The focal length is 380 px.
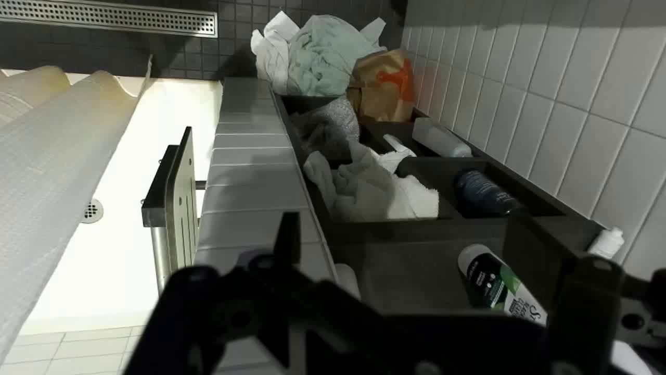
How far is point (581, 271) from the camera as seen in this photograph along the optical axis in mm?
113

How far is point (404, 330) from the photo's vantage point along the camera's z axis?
83mm

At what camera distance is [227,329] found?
11.3 cm

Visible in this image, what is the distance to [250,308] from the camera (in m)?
0.113

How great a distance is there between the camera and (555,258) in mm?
127

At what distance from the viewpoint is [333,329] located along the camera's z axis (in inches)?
3.23

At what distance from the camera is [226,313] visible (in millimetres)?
111

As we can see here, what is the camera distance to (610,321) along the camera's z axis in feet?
0.281

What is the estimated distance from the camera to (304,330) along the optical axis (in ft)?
0.308
